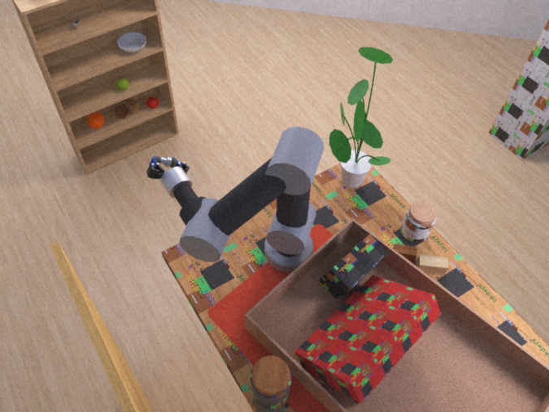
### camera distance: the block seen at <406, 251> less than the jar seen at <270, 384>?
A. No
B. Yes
A

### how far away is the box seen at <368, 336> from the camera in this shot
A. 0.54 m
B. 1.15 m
B

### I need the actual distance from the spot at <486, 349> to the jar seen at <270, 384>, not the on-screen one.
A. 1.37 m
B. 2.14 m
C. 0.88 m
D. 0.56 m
D

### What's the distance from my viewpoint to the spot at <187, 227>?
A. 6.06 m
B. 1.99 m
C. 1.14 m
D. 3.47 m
C

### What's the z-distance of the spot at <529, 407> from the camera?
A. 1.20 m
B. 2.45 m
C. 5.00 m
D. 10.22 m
A

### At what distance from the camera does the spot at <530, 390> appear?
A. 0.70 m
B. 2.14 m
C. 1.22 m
C

